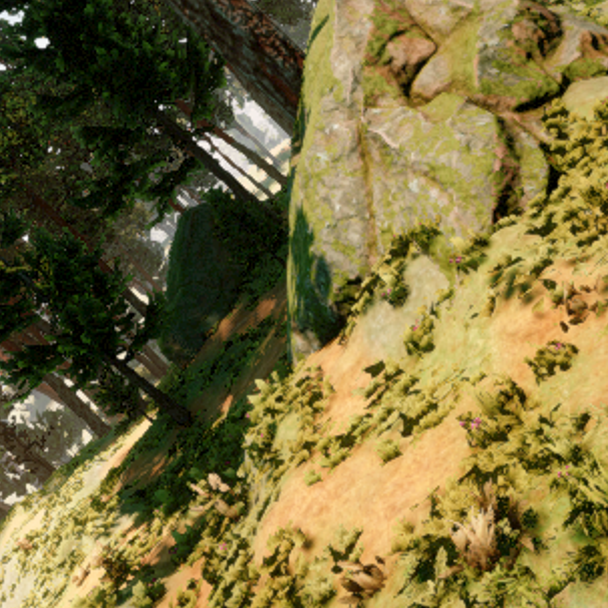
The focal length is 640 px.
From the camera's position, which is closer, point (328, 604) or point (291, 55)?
point (328, 604)

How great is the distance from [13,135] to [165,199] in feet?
35.5

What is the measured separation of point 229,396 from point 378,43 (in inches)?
404

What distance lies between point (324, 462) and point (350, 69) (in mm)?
6546

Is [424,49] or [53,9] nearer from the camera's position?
[424,49]

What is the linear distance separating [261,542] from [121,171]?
15.3 m

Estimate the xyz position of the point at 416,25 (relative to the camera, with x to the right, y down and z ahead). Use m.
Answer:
(2.01, -4.99, 10.86)

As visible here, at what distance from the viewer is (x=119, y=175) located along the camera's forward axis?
20.4m

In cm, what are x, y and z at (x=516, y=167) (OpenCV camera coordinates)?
(273, -178, 813)

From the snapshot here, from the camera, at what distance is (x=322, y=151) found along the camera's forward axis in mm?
10974

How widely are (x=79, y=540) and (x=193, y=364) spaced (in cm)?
618

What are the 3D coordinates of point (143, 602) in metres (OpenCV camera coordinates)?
(-2.54, 4.60, 10.90)

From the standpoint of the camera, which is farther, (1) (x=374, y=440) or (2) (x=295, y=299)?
(2) (x=295, y=299)

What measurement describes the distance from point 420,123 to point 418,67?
1.66 metres

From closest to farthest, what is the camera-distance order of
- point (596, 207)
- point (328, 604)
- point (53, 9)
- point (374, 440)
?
point (328, 604) < point (596, 207) < point (374, 440) < point (53, 9)

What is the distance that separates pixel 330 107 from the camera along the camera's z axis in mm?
11063

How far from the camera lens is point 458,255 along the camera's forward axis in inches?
310

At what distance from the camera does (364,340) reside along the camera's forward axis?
9275mm

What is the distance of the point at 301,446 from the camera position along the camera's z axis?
8898 mm

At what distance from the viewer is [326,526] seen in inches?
280

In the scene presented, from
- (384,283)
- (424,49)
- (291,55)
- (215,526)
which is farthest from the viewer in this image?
(291,55)

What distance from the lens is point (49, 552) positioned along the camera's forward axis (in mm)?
25572

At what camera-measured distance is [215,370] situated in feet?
62.8
